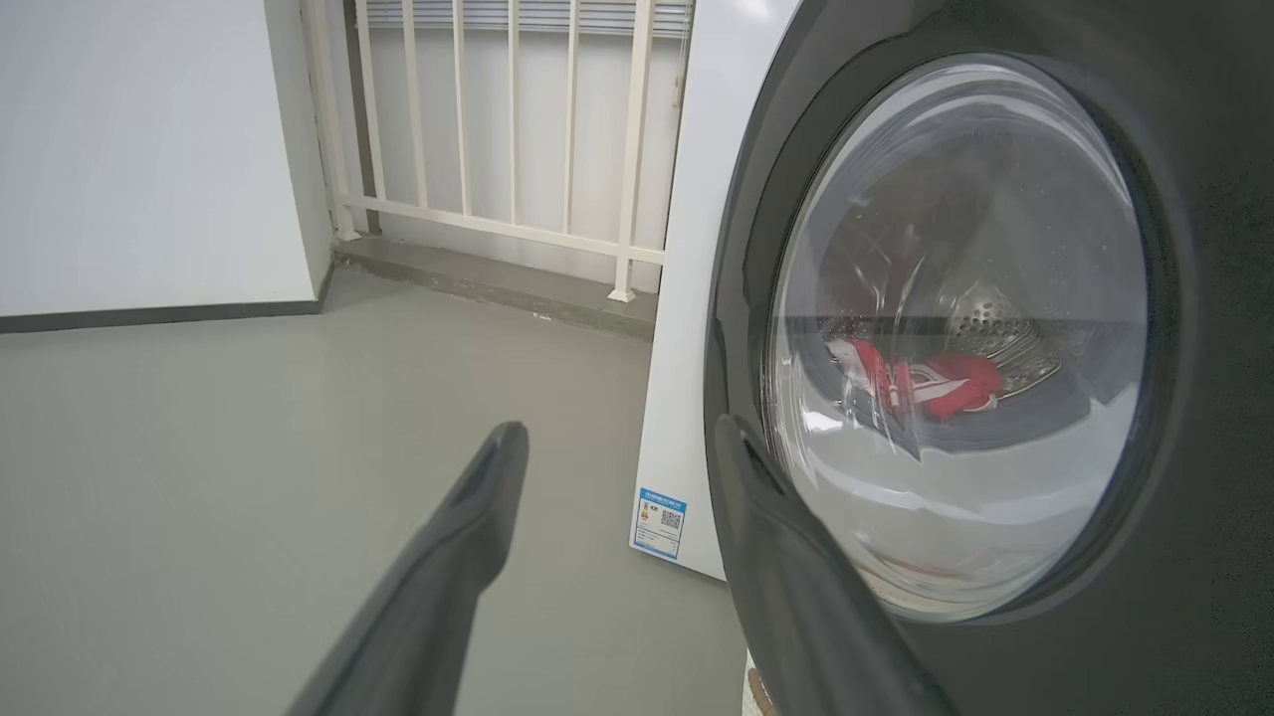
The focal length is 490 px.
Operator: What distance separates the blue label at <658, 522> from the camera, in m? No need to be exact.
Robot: About 0.59 meters.
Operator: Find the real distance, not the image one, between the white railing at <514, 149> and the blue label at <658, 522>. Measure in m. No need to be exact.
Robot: Straight line: 0.91 meters.
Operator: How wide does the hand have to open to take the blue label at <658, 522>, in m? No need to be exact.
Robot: I'd put it at 0.06 meters.
